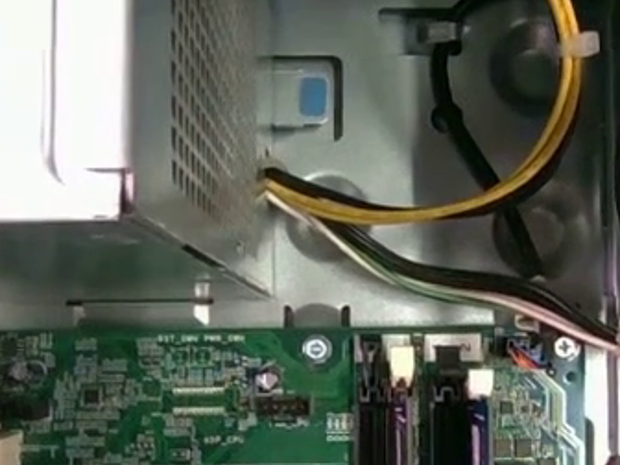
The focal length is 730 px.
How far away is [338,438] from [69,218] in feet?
0.49

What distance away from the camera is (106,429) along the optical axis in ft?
0.69

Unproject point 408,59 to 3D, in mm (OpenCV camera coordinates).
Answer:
(31, -53, 235)

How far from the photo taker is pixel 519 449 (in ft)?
0.67

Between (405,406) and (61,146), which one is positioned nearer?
(61,146)

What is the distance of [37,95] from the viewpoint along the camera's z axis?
0.250ft

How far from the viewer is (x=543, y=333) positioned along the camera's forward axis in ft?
0.68

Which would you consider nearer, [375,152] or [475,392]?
[475,392]

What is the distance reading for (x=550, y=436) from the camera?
206mm

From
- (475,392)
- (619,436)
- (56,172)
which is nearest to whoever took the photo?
(56,172)

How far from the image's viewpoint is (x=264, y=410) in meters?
0.21

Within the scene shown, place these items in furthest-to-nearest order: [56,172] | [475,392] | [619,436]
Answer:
[619,436], [475,392], [56,172]

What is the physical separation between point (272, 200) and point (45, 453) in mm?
99

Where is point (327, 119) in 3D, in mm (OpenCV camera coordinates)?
(6, -35, 233)

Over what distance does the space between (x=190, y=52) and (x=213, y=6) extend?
0.078 ft

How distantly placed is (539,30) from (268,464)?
0.517 feet

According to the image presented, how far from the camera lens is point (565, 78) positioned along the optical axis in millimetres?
158

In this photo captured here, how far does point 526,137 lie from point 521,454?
0.321 ft

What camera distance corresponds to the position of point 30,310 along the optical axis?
0.22 meters

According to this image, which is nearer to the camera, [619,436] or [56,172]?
[56,172]

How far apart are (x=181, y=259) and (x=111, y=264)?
0.01m

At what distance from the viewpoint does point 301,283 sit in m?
0.23

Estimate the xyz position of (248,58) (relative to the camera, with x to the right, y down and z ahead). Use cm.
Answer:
(-1.4, -4.0, 17.9)
